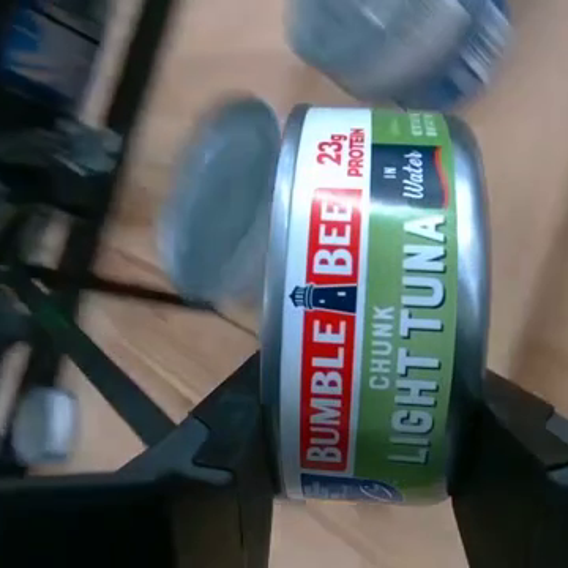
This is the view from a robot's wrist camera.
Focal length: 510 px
check: width of the green-labelled tuna tin < 0.082 metres? Format: JSON Answer: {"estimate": true}
How long is the green-labelled tuna tin physically (metres)? Format: JSON Answer: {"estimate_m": 0.069}
